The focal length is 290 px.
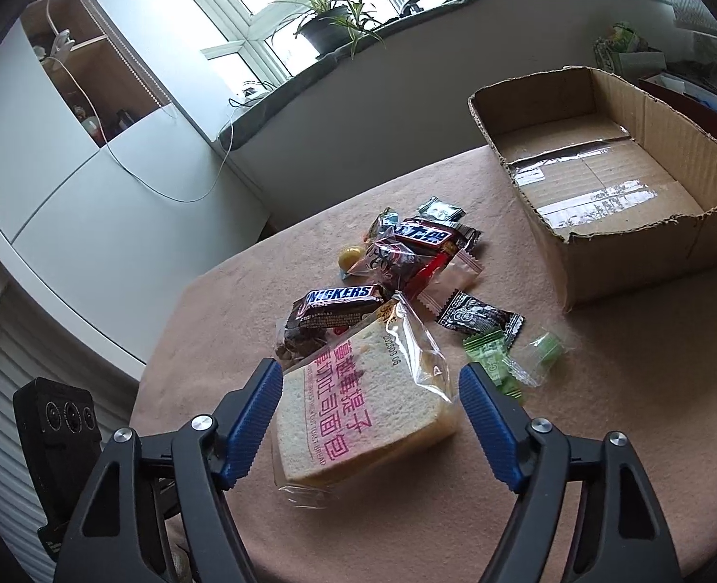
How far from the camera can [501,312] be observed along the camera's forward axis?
16.3 centimetres

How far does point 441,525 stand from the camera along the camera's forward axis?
0.358 feet

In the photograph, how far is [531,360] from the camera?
0.434 ft

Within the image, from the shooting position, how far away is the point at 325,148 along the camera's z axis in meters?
0.733

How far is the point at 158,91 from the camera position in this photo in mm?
556

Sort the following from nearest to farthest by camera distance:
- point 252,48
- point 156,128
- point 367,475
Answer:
point 367,475
point 156,128
point 252,48

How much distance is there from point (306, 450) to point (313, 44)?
0.859m

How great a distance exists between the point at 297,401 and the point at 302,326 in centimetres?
6.3

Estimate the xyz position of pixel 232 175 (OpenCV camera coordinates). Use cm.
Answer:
(-39.3, -35.8, 80.6)

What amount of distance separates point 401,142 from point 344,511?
770 millimetres

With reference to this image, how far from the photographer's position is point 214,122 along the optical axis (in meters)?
0.745

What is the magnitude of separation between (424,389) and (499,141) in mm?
284

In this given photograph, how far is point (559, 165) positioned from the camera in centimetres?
20.6

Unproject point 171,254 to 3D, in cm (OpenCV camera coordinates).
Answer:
(-43.4, -8.4, 58.3)

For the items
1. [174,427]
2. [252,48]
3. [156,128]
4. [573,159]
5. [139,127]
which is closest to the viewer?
[573,159]

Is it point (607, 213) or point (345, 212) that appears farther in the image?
point (345, 212)

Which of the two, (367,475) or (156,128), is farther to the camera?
(156,128)

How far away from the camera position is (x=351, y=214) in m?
0.346

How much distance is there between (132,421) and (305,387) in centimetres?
44.6

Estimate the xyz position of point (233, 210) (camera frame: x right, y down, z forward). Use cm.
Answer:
(-36.8, -23.6, 79.2)

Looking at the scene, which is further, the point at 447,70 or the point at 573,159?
the point at 447,70

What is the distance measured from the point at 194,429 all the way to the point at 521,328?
0.552 feet

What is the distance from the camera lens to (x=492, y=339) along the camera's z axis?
6.13 inches
